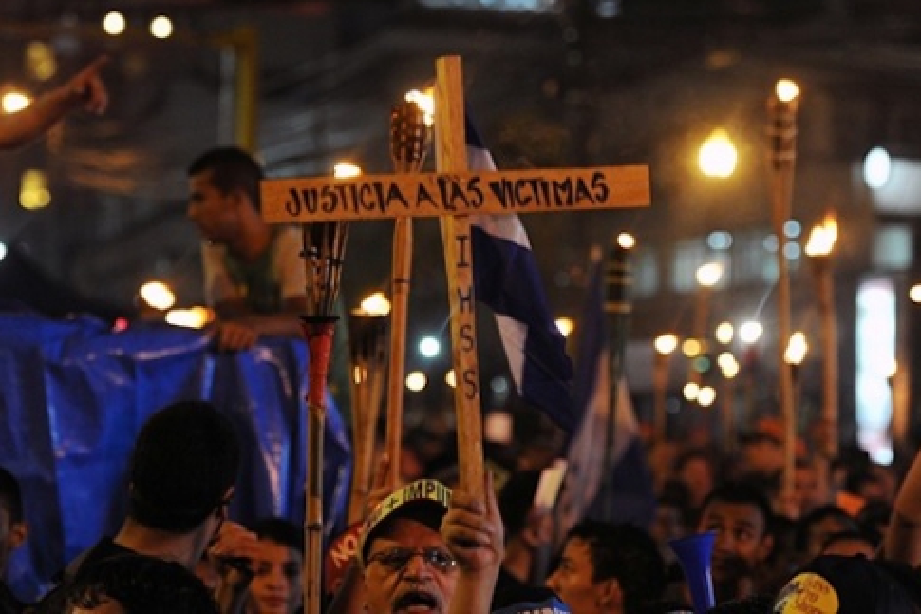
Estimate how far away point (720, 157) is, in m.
13.172
